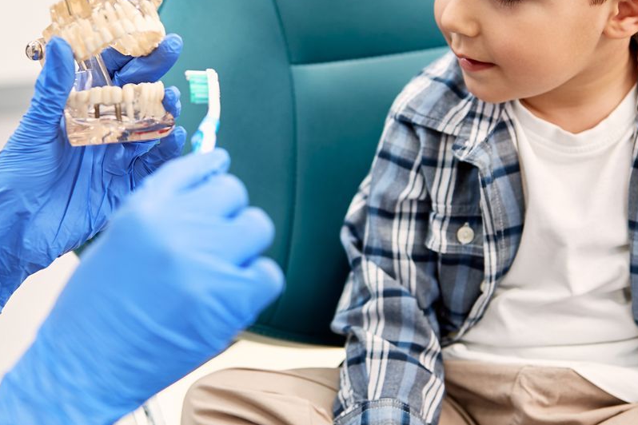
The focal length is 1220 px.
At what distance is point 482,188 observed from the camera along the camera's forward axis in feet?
3.95

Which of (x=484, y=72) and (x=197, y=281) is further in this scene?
(x=484, y=72)

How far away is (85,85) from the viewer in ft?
3.66

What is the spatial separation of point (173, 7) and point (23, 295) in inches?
49.4

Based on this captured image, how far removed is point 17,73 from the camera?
117 inches

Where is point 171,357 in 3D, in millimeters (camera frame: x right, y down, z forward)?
(-102, 100, 839)

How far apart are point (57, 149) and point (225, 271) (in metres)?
0.36

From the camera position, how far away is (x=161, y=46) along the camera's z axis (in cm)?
110

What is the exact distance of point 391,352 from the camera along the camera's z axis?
46.6 inches

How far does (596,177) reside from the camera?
1.23 meters

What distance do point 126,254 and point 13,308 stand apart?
1.60m

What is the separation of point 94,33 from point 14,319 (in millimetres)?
1328

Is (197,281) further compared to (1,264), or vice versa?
(1,264)

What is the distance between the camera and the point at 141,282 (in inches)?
32.0

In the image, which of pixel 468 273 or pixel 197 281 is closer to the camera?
pixel 197 281

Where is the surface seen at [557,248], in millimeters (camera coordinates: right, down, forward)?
(235, 35, 1218)

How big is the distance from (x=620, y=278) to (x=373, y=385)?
0.90ft

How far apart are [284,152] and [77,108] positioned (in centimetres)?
29

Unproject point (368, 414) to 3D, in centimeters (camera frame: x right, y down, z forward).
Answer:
(4, 19, 113)

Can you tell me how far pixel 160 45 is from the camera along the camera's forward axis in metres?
1.10

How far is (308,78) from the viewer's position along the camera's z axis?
1296mm
